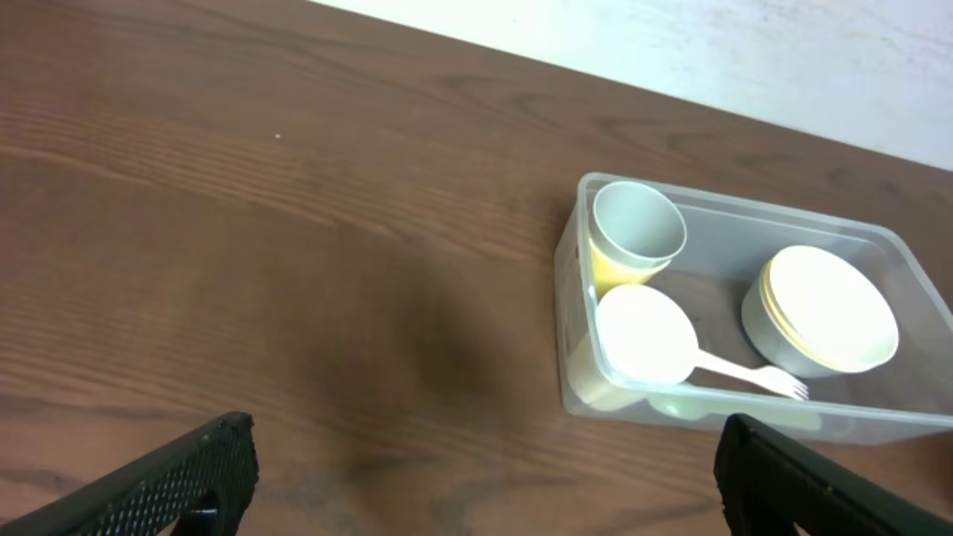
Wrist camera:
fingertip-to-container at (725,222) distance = 42 cm
